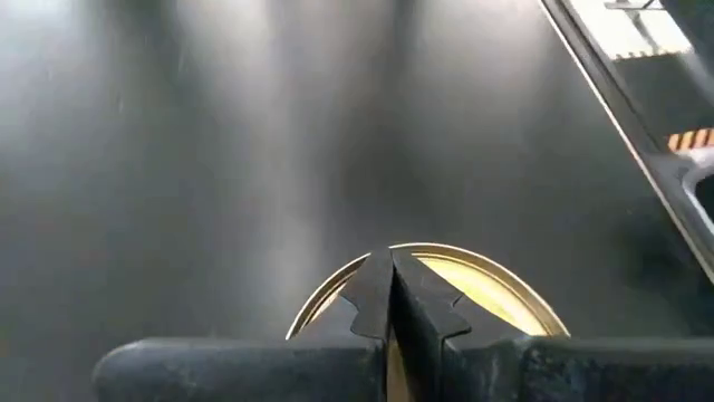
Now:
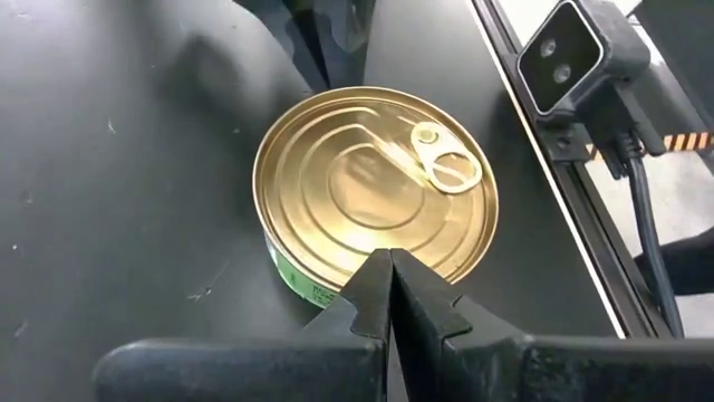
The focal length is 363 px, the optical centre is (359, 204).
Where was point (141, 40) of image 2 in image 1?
[247, 188]
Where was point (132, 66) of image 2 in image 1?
[244, 231]
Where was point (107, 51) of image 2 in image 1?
[210, 211]
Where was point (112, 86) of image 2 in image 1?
[226, 267]
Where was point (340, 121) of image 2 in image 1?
hidden
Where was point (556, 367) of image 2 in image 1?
on the gripper
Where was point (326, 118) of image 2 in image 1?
hidden
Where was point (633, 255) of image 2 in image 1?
out of view
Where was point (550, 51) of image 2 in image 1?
out of view
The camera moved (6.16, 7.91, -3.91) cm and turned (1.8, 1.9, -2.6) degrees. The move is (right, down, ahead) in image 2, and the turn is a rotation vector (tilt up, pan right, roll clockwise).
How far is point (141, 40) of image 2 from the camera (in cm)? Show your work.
Match in image 1: (247, 188)
Lens distortion: small
With the camera's turn undone = (247, 188) rotated by (-1.8, -1.9, 2.6) degrees = (234, 194)
Disparity in y = 194 - 40 = 154 px
Pixels from centre = 194 - 204 = -10 px
Depth = (focal length * move down - pixels from centre * move ahead) / disparity = (363 * 7.91 - (-10) * (-3.91)) / 154 = (2871.33 - 39.1) / 154 = 2832.23 / 154 = 18.4 cm
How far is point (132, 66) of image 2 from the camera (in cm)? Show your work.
Match in image 1: (244, 231)
Lens distortion: small
With the camera's turn undone = (244, 231) rotated by (-1.8, -1.9, 2.6) degrees = (229, 237)
Disparity in y = 237 - 66 = 171 px
Pixels from centre = 237 - 204 = 33 px
Depth = (focal length * move down - pixels from centre * move ahead) / disparity = (363 * 7.91 - 33 * (-3.91)) / 171 = (2871.33 - (-129.03)) / 171 = 3000.36 / 171 = 17.5 cm
